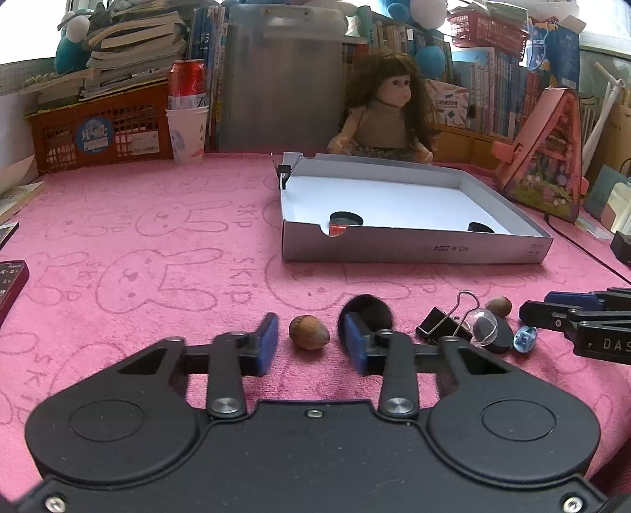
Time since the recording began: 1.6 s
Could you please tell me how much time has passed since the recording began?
1.6 seconds
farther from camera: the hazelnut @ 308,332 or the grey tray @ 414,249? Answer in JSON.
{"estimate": "grey tray"}
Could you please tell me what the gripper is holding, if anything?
The gripper does not appear to be holding anything.
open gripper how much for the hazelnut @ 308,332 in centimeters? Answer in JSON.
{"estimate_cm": 2.3}
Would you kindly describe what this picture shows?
A black robot gripper faces a pink cloth-covered surface with a shallow open box, nuts, a binder clip and other small items, with a doll, books and baskets behind.
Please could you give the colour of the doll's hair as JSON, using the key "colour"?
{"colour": "brown"}
